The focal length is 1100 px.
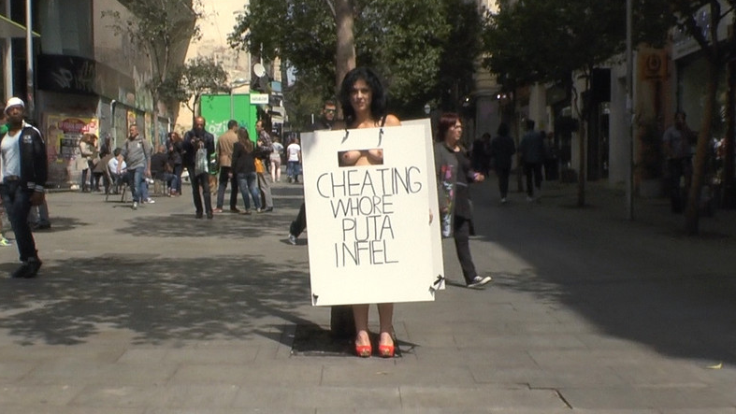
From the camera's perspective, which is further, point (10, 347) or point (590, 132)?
point (590, 132)

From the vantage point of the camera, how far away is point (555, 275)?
11.4 meters

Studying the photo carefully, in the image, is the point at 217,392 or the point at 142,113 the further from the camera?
the point at 142,113

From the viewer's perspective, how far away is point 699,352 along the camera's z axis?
739 centimetres

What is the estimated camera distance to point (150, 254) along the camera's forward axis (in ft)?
42.7

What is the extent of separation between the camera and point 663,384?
21.2 feet

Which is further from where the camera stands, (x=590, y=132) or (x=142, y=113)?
(x=142, y=113)

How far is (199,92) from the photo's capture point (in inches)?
1739

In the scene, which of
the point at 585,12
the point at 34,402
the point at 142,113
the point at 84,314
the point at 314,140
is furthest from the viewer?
the point at 142,113

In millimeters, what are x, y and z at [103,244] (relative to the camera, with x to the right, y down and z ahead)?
(-3475, 491, 14341)

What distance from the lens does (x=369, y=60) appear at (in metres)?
38.7

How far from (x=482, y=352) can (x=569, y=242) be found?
7.53 metres

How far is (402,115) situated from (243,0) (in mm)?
11906

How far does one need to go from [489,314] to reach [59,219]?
12.0 m

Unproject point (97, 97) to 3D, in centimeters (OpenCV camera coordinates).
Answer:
(-869, -352, 3525)

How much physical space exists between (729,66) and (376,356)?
14.7 meters

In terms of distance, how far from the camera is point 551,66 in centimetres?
2244

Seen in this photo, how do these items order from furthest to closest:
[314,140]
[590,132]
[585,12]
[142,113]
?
[142,113] > [590,132] > [585,12] > [314,140]

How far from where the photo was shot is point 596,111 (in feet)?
110

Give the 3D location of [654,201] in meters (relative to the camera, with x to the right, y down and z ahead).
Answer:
(5.93, -0.11, 22.82)

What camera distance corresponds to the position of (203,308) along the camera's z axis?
9.10m

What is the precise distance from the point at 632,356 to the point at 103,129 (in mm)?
30738

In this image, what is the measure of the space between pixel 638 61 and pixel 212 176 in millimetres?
10529
